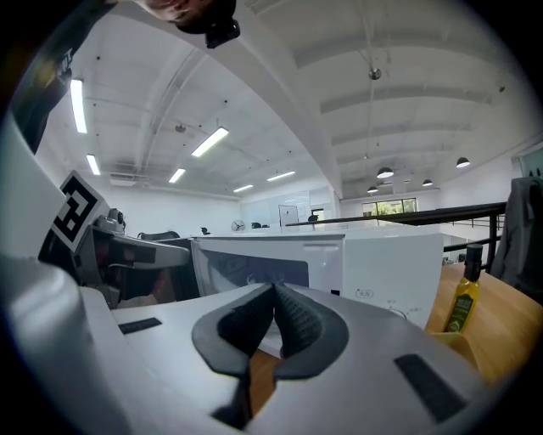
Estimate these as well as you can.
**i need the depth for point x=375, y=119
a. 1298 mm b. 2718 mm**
b

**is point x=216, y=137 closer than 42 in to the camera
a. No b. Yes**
a

